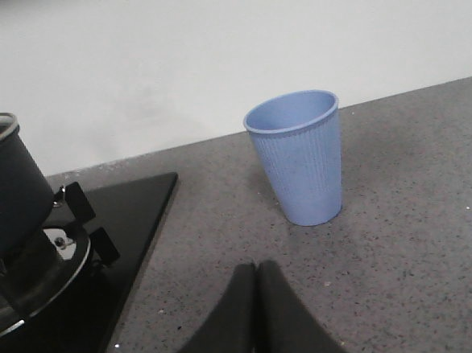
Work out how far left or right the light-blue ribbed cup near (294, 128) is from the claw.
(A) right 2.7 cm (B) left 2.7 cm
(A)
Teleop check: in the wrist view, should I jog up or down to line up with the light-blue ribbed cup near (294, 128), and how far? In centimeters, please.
up 0.7 cm
